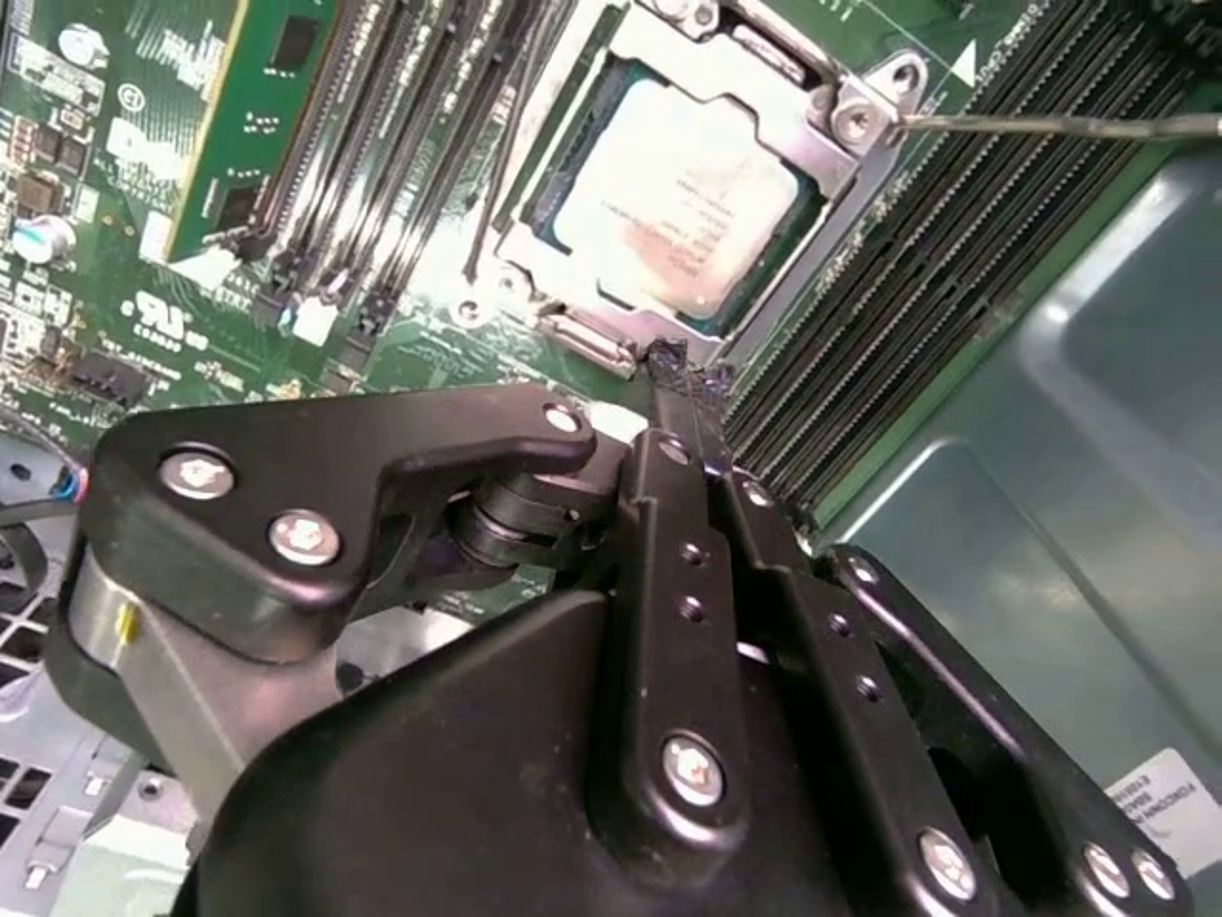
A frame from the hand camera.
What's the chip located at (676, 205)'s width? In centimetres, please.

It's about 4.3 centimetres across.

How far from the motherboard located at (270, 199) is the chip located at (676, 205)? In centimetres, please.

8.8 centimetres

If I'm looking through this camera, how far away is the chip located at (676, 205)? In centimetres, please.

16.4 centimetres or so.

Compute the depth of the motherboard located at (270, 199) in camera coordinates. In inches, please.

Close to 6.4 inches.

